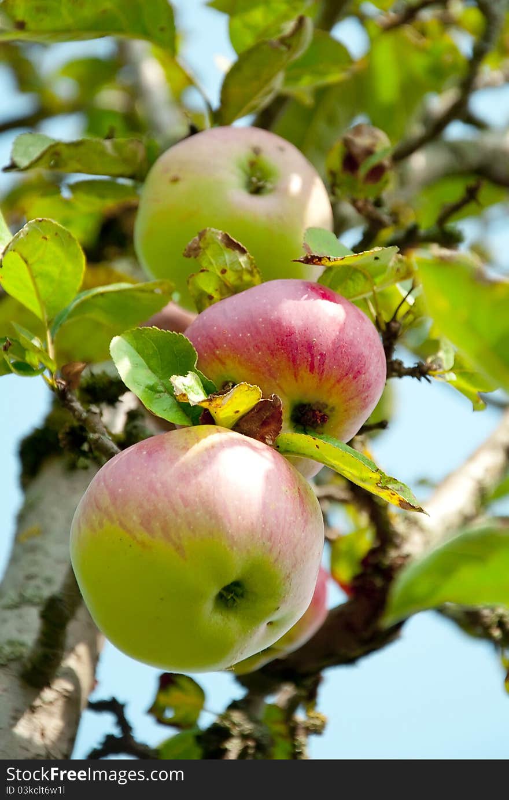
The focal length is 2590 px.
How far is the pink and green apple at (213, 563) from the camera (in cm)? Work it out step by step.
Edge pixels: (70, 544), (324, 544)
True span ≈ 7.6 cm
Span in the image = 324 − 70 = 254 px
Depth = focal length × true span / span in the image = 2590 × 7.6 / 254 = 77.5 cm
